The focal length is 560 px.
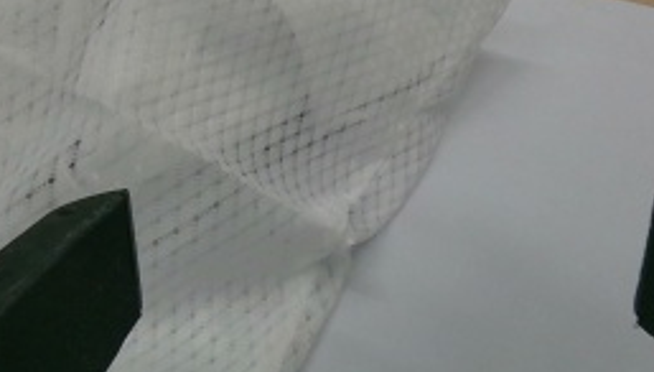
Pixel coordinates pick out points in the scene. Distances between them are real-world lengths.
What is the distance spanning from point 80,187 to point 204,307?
0.183 feet

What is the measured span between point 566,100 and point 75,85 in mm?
219

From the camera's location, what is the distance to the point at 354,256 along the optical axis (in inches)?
8.10

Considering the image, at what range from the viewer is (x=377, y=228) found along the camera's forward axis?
213mm

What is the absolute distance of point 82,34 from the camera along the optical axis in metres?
0.189

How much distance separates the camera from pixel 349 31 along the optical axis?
226 millimetres

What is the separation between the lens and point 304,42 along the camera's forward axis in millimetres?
216

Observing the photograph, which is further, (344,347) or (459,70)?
(459,70)

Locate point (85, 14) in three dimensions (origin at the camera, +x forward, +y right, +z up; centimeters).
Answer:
(19.0, -8.3, 5.9)

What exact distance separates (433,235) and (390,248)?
0.059 ft

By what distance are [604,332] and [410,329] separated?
0.065 metres

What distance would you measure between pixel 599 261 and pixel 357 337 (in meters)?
0.097

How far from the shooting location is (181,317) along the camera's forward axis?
0.186 meters

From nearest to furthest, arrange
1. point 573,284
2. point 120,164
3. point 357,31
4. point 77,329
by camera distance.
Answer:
point 77,329 → point 120,164 → point 573,284 → point 357,31

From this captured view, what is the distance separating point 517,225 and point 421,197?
1.55 inches

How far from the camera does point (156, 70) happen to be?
18.4cm

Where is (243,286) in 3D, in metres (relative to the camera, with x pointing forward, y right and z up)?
(0.192, -0.029, -0.034)

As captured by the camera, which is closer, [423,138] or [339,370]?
[339,370]

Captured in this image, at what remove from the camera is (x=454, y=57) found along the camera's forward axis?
0.837ft

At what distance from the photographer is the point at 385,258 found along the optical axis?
0.205 m

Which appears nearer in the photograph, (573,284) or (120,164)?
(120,164)

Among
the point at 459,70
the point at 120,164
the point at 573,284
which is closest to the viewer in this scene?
the point at 120,164

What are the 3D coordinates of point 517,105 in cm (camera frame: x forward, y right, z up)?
(26.6, 9.3, 3.9)
